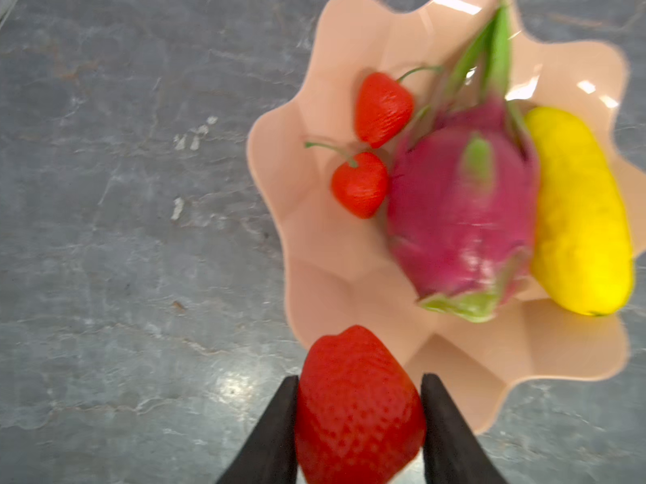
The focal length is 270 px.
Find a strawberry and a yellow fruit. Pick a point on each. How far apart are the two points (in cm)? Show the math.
Strawberry: at (359, 430), depth ~ 7.0 cm
Yellow fruit: at (582, 254), depth ~ 15.0 cm
Difference across the image ~ 13.1 cm
Depth difference = 15.0 - 7.0 = 8.0 cm
Total distance = sqrt(difference across the image**2 + depth difference**2) = sqrt(13.1**2 + 8.0**2) = 15.3 cm
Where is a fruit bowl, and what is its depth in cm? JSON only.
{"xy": [348, 286], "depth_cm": 17.3}
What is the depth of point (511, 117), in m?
0.164
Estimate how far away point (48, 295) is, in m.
0.187
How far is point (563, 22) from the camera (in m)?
0.259
